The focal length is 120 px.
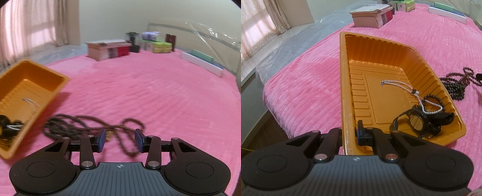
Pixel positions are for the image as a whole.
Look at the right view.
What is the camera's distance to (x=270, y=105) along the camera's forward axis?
1.075 feet

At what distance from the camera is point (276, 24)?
1099 mm

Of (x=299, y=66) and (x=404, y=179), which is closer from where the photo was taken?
(x=404, y=179)

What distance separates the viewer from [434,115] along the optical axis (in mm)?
168

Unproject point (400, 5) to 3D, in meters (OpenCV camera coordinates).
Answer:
(0.306, -0.692, 0.678)

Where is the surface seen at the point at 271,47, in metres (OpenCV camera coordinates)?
(-0.923, -0.518, 0.904)

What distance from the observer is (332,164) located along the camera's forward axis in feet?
0.173

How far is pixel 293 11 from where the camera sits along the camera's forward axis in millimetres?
992

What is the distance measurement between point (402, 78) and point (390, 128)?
0.489 feet

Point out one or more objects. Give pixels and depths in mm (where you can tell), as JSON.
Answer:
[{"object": "white pearl necklace", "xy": [401, 85]}, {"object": "orange plastic tray", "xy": [346, 91], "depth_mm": 133}, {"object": "dark bead bracelet", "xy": [435, 97]}, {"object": "black watch", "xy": [417, 121], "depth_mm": 190}, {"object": "pink blanket", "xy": [303, 81], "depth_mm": 337}]

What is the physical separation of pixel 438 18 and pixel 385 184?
3.206ft

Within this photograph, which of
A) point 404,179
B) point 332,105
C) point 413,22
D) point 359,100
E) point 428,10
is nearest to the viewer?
point 404,179

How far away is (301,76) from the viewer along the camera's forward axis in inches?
14.08

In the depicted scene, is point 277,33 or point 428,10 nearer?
point 428,10

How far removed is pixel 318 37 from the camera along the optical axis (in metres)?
0.602

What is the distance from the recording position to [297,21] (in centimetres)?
112.8

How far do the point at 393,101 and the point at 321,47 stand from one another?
43.1cm

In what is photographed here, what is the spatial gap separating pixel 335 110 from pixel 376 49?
0.171 meters
